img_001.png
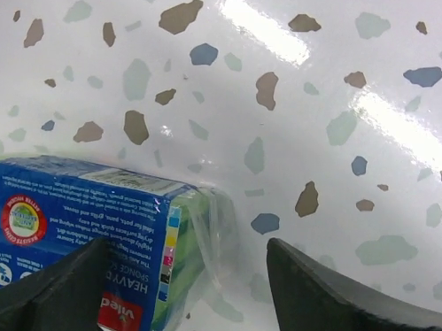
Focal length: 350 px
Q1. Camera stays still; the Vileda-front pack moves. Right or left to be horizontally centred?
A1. Right

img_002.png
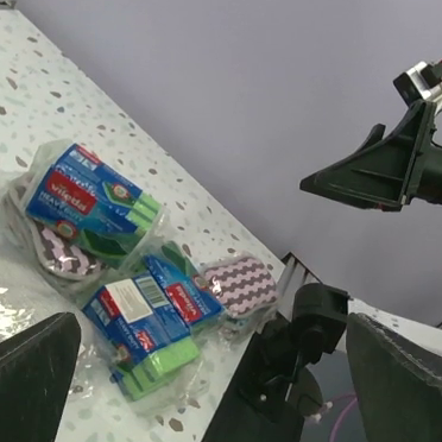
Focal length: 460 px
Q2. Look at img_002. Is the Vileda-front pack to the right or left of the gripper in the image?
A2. Left

